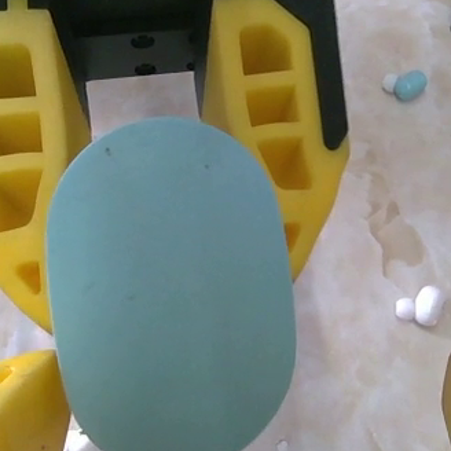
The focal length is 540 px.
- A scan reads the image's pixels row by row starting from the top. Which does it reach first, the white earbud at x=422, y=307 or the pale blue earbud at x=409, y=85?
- the pale blue earbud
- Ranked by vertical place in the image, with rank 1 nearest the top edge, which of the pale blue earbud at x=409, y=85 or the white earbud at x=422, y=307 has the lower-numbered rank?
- the pale blue earbud
